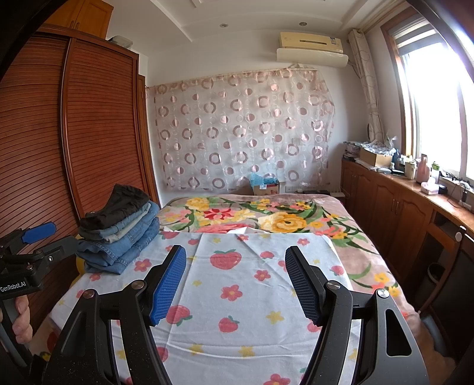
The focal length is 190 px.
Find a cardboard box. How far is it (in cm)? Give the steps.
Pixel: (270, 189)
Edge pixels: (253, 191), (279, 188)
Size in pixels = sqrt((279 - 253)^2 + (191 - 188)^2) = 26 px
Real size ≈ 31.2 cm
Depth = focal length * real size / size in pixels = 190 * 31.2 / 26 = 228.0 cm
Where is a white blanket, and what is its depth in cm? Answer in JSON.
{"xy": [236, 324], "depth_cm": 29.7}
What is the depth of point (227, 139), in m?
2.243
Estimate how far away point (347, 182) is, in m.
2.063
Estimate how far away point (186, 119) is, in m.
2.181
